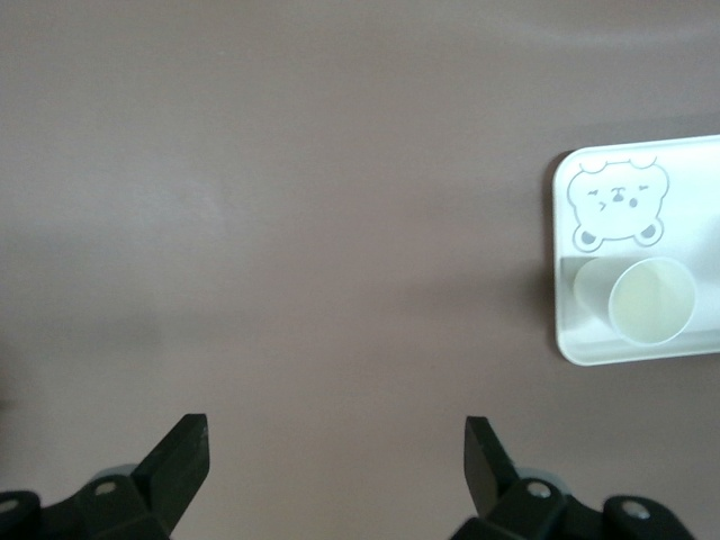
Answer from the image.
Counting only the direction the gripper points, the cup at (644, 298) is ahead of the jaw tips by 213 millimeters.
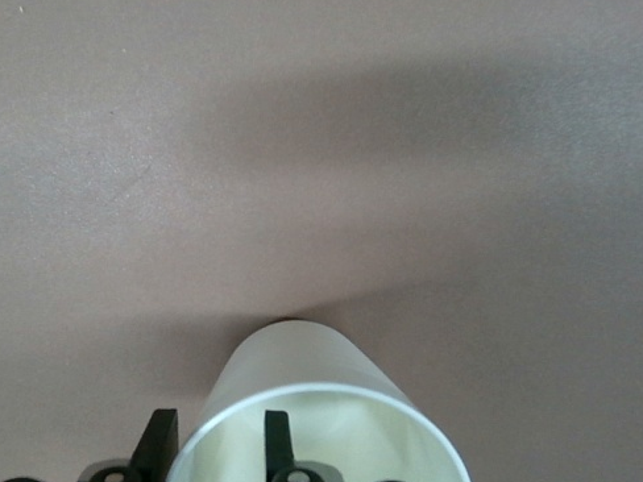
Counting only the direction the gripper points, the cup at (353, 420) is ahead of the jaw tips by 31 millimeters.
